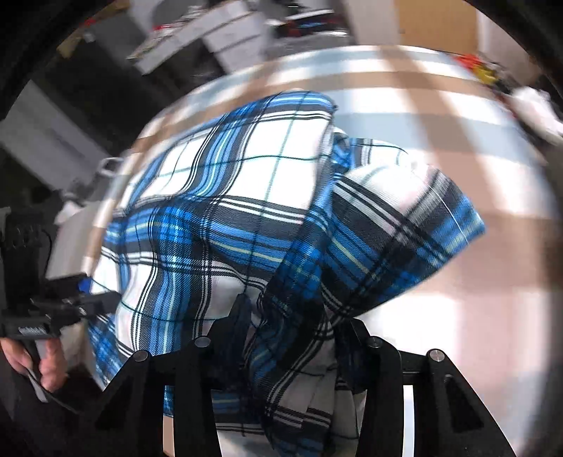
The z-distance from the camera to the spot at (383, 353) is 6.3 centimetres.
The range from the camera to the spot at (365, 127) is 17.3 centimetres.
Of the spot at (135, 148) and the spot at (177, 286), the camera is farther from the spot at (135, 148).
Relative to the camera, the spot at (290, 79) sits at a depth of 26.1 centimetres.
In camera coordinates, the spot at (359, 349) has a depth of 7.1 centimetres.
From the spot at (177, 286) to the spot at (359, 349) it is 11.2 centimetres.
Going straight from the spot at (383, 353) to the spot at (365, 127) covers 18.6 centimetres.
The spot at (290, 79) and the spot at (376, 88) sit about 13.6 centimetres from each other.
